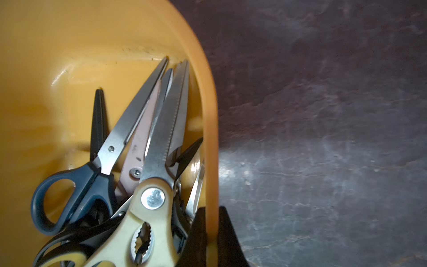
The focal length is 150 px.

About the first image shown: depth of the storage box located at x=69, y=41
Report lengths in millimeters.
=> 118
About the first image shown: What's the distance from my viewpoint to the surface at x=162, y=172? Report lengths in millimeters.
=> 98
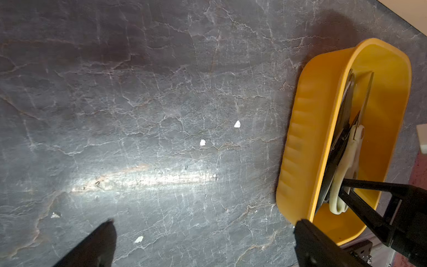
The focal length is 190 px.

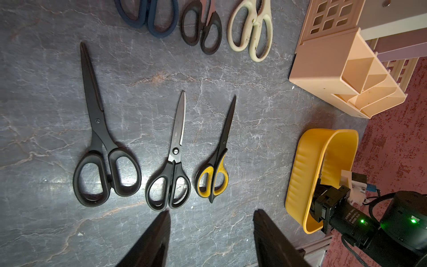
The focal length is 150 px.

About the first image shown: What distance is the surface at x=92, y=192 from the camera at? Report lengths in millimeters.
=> 117
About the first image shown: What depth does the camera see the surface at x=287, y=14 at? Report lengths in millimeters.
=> 121
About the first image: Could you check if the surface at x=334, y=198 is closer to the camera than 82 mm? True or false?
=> false
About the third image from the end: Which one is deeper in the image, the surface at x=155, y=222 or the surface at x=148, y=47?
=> surface at x=148, y=47
